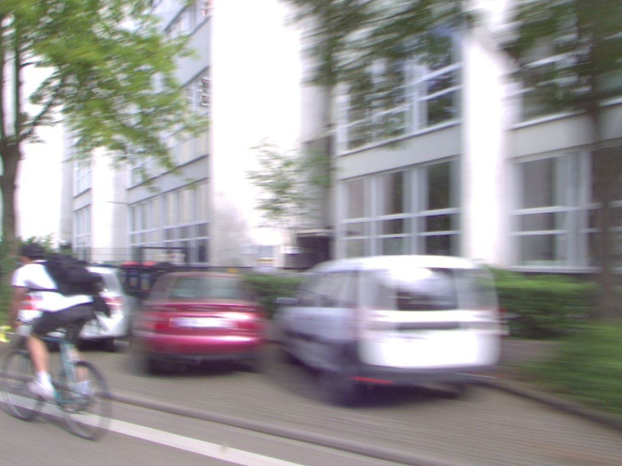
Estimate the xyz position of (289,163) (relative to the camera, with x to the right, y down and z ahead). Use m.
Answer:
(-0.65, -2.03, 15.92)

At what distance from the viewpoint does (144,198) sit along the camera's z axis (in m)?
24.5

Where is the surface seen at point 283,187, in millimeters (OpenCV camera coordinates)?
(-852, -1302, 15811)

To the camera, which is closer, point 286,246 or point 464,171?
point 464,171

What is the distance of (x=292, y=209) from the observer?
51.7 feet

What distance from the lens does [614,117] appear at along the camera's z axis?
651cm

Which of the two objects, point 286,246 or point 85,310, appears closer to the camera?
point 85,310

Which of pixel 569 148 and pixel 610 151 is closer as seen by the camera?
pixel 610 151

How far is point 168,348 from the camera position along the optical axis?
6540 mm

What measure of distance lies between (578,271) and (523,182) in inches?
117

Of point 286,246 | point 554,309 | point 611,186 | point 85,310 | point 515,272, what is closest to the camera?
point 85,310

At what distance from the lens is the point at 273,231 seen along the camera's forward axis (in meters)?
18.8

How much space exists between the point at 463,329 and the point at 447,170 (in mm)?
11602

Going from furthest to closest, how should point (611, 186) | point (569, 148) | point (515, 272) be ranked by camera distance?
point (515, 272)
point (569, 148)
point (611, 186)

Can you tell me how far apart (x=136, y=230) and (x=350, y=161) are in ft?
45.8

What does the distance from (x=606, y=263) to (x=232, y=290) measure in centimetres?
533

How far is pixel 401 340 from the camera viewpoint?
5.29 meters

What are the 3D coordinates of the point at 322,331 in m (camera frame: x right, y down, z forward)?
(0.14, 1.15, 6.31)

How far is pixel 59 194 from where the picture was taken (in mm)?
31499

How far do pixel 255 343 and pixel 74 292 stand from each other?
2.87m

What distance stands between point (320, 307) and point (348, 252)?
37.7 ft

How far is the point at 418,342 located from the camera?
5277 millimetres

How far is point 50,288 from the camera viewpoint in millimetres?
4536
